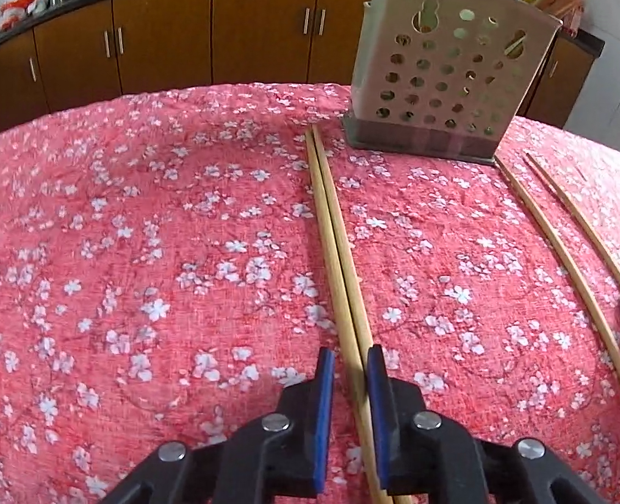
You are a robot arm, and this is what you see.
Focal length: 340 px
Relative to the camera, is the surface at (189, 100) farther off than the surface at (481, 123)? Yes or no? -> yes
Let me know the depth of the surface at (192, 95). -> about 11.3 in
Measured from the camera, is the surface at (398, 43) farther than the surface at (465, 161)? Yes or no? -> no
